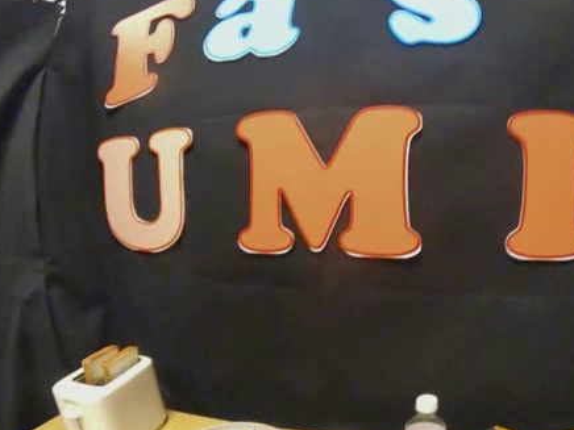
The white cap @ (427,405) is it farther from camera than the white toaster @ (109,406)? Reply YES or NO. -> NO
What's the length of the vector from the white cap @ (427,405) to the white toaster @ (109,406) (cm)? Write numbers in words. -> Fifty centimetres
Depth reading at point (261,378) (cm)? Write numbers in words. -> Eighty-two centimetres
Camera-to-point (345,86) range (cm)? Write numbers in words. -> Seventy-five centimetres
From where this photo was taken, how far away is point (337,212) (cm)? Write numbers in words. -> Seventy-five centimetres
camera to point (281,353) distance pls
[cm] Write numbers in words. -> Eighty centimetres
Say the depth of point (79,221). [cm] Write numbers in words. -> One hundred centimetres
